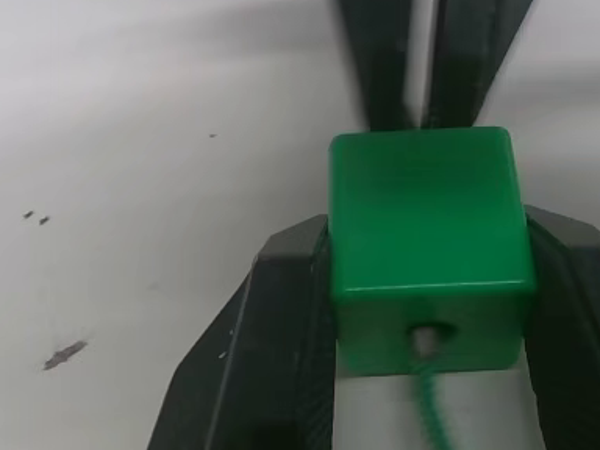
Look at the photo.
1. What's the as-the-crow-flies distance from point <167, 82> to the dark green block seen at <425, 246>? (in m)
That's roughly 0.097 m.
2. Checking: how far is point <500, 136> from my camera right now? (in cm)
Somewhere near 8.8 cm.
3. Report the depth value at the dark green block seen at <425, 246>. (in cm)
About 8.2 cm.
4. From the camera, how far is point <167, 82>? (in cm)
It's about 15.6 cm away.
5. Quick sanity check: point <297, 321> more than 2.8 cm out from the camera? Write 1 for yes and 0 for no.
1
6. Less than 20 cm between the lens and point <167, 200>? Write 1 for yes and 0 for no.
1
